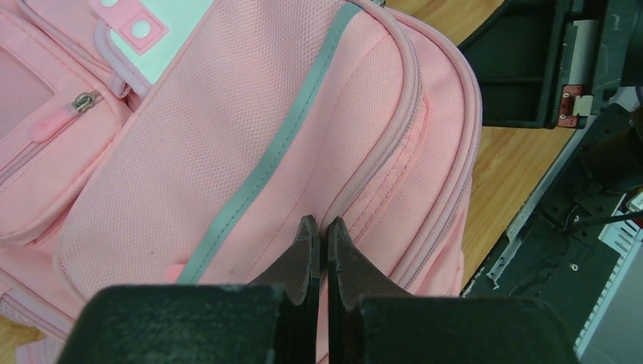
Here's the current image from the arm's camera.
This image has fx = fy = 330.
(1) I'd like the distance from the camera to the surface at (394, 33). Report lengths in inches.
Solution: Its depth is about 5 in.
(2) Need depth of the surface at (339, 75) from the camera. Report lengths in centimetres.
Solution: Approximately 14 cm.
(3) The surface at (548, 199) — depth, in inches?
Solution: 15 in, roughly.
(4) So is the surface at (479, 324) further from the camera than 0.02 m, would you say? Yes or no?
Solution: yes
